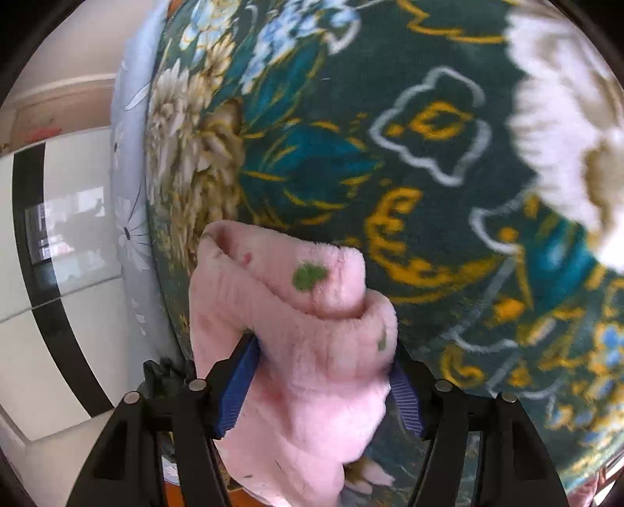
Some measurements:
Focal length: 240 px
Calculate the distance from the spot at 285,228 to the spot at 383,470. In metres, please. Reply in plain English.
The direct distance between the spot at 285,228 and the spot at 383,470 works out to 0.215 m.
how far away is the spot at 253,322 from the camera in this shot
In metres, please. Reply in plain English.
The distance from the camera to the spot at 253,322 is 0.111 m.
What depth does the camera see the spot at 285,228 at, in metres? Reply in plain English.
The z-distance from the camera to the spot at 285,228 is 0.144 m.
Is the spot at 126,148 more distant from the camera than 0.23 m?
yes
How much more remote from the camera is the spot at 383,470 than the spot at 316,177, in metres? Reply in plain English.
The extra depth of the spot at 383,470 over the spot at 316,177 is 0.031 m.
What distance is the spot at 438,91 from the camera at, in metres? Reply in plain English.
The spot at 438,91 lies at roughly 0.068 m from the camera.
